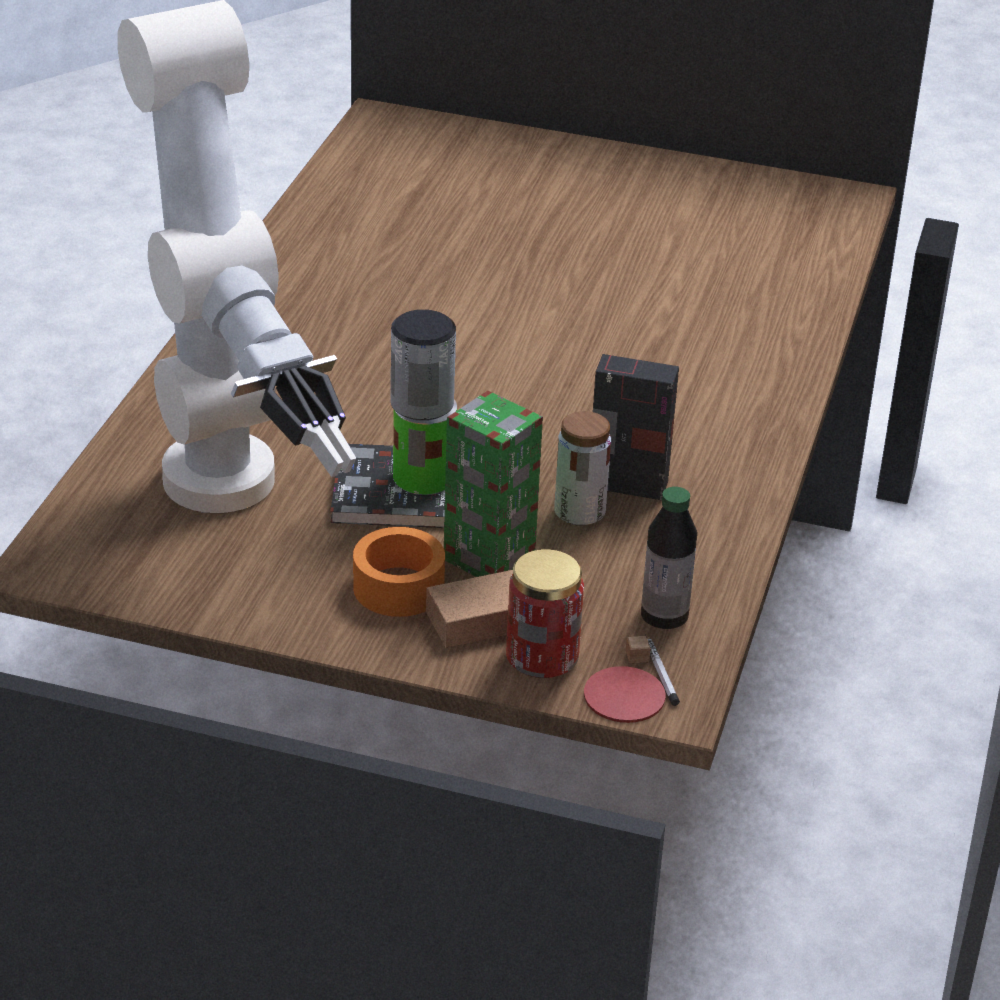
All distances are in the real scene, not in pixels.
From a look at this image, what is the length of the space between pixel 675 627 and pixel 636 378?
304 mm

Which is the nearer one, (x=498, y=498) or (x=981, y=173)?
(x=498, y=498)

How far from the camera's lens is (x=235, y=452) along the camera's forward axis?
272.7 centimetres

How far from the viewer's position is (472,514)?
2611 millimetres

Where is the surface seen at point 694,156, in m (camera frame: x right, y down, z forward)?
(0.293, -0.518, 3.507)

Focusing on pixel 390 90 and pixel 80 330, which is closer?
pixel 390 90

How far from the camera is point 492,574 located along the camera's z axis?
8.543ft

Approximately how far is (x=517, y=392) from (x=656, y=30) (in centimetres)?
74.1

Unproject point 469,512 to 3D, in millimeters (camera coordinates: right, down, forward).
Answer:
(-34, 14, 2613)

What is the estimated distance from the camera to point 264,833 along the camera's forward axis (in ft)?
7.179

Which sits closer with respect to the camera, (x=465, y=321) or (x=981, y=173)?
(x=465, y=321)

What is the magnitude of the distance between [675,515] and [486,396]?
0.843ft

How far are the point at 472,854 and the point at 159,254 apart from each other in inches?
30.71

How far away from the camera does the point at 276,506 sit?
2754mm

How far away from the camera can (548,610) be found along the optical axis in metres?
2.456

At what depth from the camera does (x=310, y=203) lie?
3.348m

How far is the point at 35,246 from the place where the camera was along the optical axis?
4.474 meters
